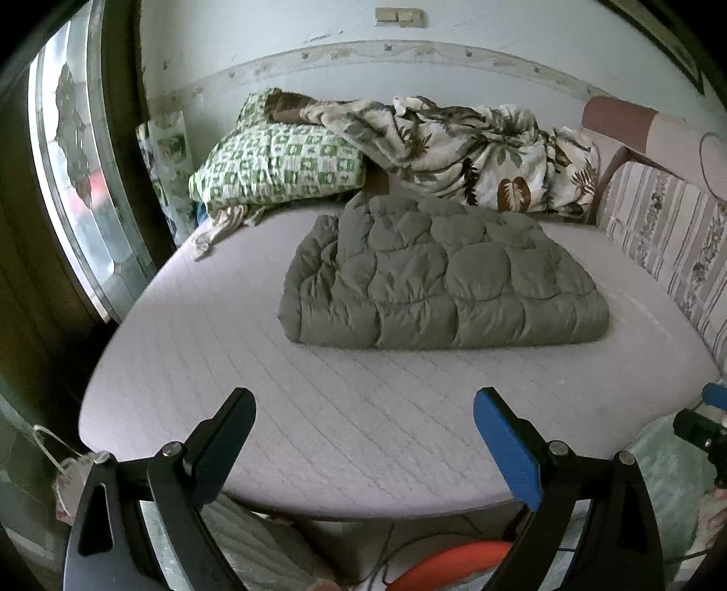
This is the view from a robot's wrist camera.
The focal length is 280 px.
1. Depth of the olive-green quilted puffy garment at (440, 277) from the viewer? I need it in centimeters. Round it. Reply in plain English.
From the viewpoint of this photo, the olive-green quilted puffy garment at (440, 277) is 35 cm away.
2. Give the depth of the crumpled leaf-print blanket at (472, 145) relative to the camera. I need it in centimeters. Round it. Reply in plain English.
The range from the camera to the crumpled leaf-print blanket at (472, 145) is 68 cm.
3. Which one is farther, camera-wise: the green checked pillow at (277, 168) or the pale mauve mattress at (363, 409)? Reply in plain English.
Given the green checked pillow at (277, 168) and the pale mauve mattress at (363, 409), the farther one from the lens is the green checked pillow.
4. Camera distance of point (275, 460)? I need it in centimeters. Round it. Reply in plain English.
Along the camera's viewing axis, point (275, 460) is 27 cm out.
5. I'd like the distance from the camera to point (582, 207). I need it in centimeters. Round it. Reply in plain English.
Point (582, 207) has a depth from the camera of 67 cm.
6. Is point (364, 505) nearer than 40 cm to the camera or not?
yep
